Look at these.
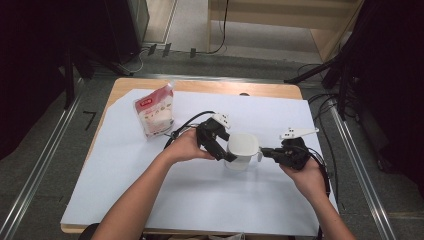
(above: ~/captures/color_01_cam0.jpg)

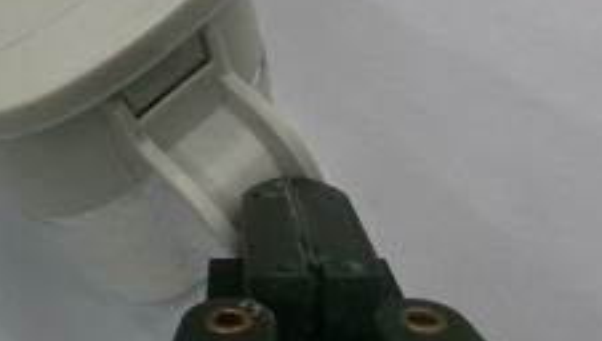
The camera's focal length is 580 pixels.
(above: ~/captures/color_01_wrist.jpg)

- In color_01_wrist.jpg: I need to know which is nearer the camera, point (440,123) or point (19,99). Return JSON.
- {"estimate": "point (19,99)"}
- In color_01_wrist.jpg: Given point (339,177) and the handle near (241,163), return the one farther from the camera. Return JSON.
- {"estimate": "point (339,177)"}
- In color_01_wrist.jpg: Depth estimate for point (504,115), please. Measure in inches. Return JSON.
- {"estimate_in": 8.0}
